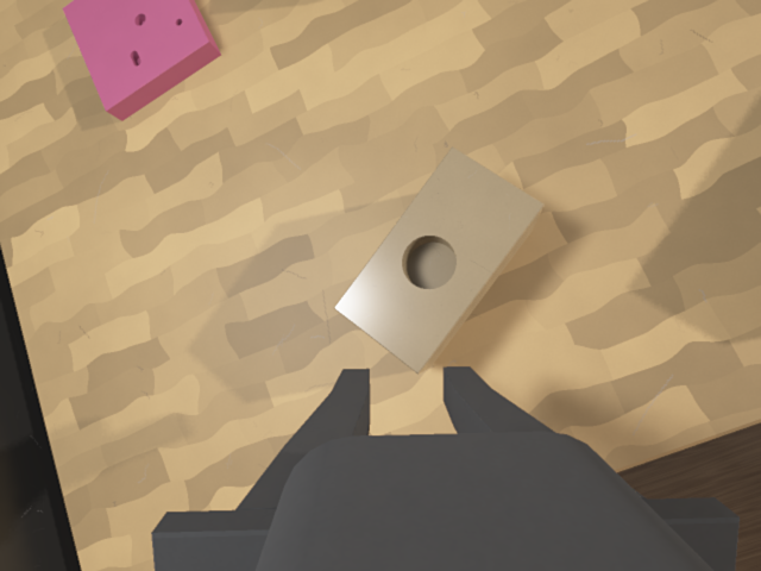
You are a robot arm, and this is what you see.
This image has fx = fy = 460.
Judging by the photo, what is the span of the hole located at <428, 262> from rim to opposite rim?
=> ~2 cm
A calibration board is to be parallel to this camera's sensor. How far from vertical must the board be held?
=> ~76 deg
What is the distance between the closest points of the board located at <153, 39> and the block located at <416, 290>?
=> ~16 cm
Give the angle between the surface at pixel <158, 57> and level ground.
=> ~0 deg
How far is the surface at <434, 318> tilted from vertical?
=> ~90 deg
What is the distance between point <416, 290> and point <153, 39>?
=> ~22 cm
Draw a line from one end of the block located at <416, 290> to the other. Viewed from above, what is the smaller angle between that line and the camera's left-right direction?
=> ~53 deg
